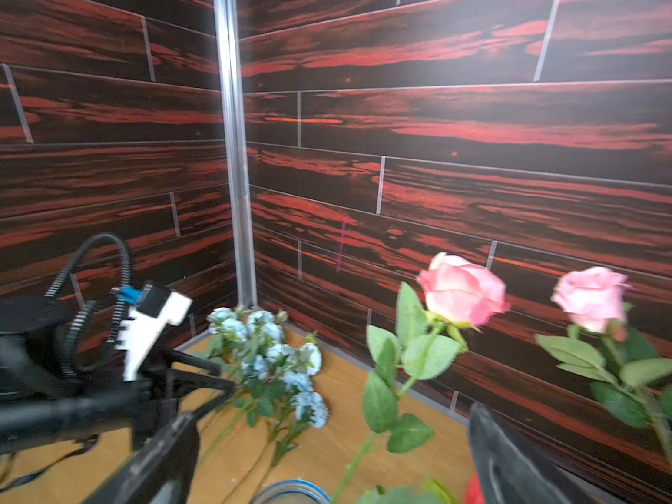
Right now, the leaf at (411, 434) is 19.5 centimetres from the gripper tips.
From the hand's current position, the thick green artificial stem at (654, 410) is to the right.
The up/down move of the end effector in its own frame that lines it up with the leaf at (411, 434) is 15.2 centimetres down.
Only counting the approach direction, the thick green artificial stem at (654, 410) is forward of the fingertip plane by 13.7 centimetres.
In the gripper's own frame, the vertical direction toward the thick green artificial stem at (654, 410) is down.
